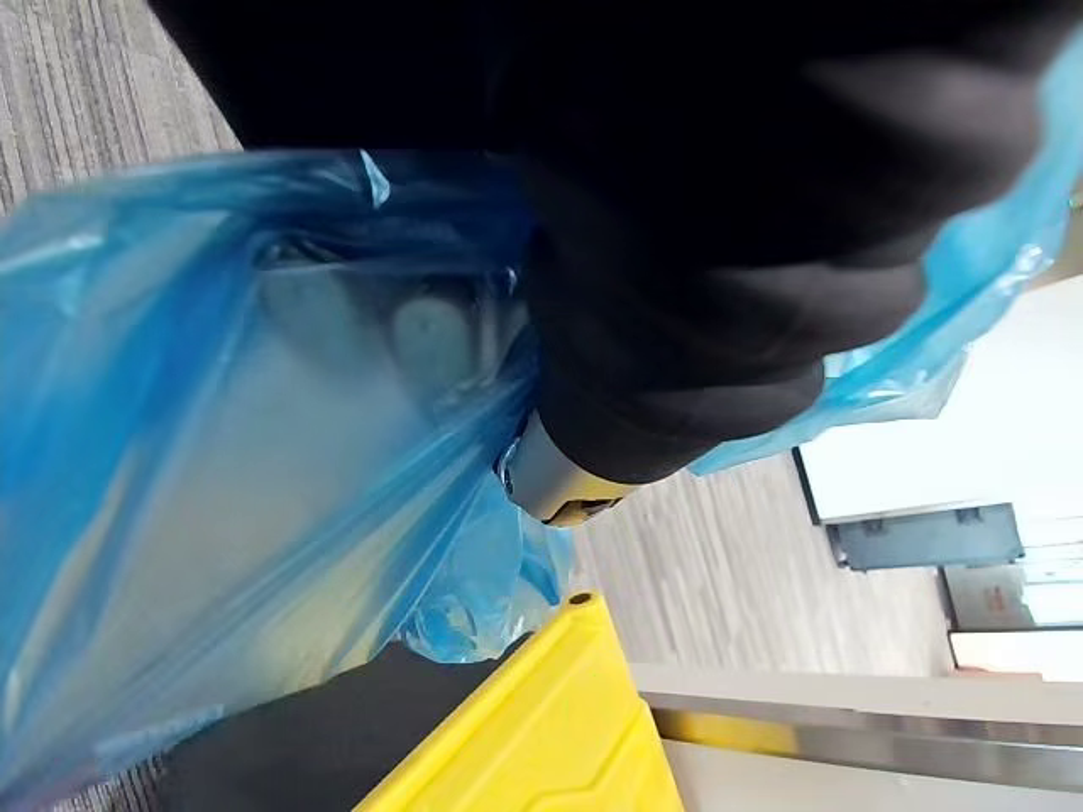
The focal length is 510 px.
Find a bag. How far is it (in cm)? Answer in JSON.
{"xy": [212, 542], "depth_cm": 11.4}
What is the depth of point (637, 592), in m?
1.075
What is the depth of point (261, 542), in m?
0.117
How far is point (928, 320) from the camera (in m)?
0.110
